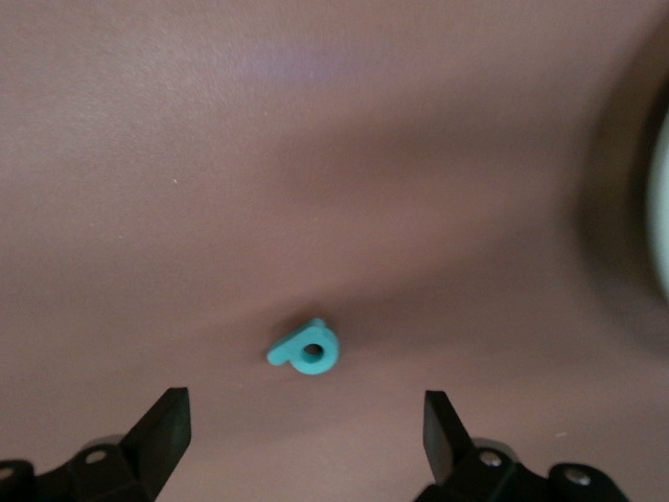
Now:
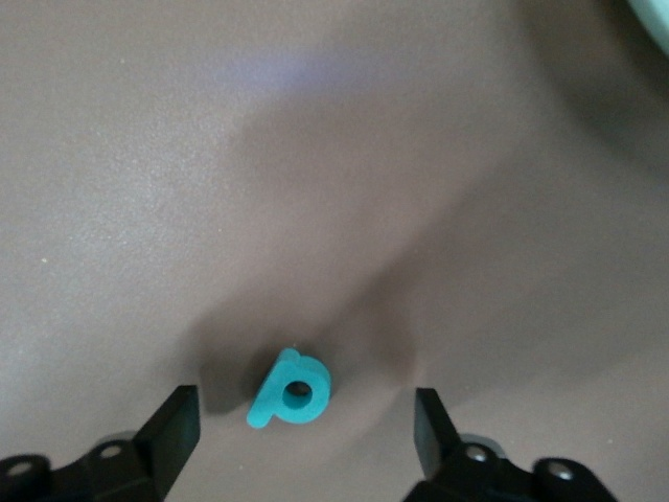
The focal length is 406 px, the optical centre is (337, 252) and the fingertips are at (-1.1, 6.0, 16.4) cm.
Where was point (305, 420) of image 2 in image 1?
[314, 373]
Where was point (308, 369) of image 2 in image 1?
[325, 338]
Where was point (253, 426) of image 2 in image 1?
[272, 370]
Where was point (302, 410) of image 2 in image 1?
[313, 364]
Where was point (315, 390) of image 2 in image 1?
[326, 353]
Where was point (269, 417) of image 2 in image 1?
[285, 366]
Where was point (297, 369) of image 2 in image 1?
[316, 336]
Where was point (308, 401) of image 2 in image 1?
[319, 359]
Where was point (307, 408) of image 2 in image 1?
[317, 364]
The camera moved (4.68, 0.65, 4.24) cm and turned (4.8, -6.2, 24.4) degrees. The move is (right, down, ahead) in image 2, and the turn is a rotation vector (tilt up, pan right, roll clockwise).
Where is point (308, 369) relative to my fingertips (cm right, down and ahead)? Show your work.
In image 1: (325, 338)
Lens distortion: small
Corrected for the turn = (325, 338) rotated by (-4.8, 6.2, -24.4) degrees = (413, 362)
Parallax in x = 413 - 308 = 105 px
Pixels from centre = 413 - 337 = 76 px
Depth = (focal length * move right - pixels from centre * move ahead) / parallax = (406 * 4.68 - 76 * 4.24) / 105 = (1900.08 - 322.24) / 105 = 1577.84 / 105 = 15.0 cm
Right of the camera = (x - centre x) * depth / focal length = (308 - 337) * 15.0 / 406 = -1.1 cm
Down from the camera = (y - centre y) * depth / focal length = (369 - 252) * 15.0 / 406 = 4.3 cm
From the fingertips = (right, down, depth) - fingertips = (-1.1, 4.3, 15.0) - (-1.1, 6.0, 16.4) = (0.0, -1.7, -1.4) cm
Between the fingers? maybe
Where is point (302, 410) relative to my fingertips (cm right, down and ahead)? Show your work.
In image 1: (313, 364)
Lens distortion: small
Corrected for the turn = (313, 364) rotated by (-4.8, 6.2, -24.4) degrees = (413, 392)
Parallax in x = 413 - 302 = 111 px
Pixels from centre = 413 - 337 = 76 px
Depth = (focal length * move right - pixels from centre * move ahead) / parallax = (406 * 4.68 - 76 * 4.24) / 111 = (1900.08 - 322.24) / 111 = 1577.84 / 111 = 14.2 cm
Right of the camera = (x - centre x) * depth / focal length = (302 - 337) * 14.2 / 406 = -1.2 cm
Down from the camera = (y - centre y) * depth / focal length = (410 - 252) * 14.2 / 406 = 5.5 cm
From the fingertips = (right, down, depth) - fingertips = (-1.2, 5.5, 14.2) - (-1.1, 6.0, 16.4) = (-0.1, -0.5, -2.2) cm
Between the fingers? yes
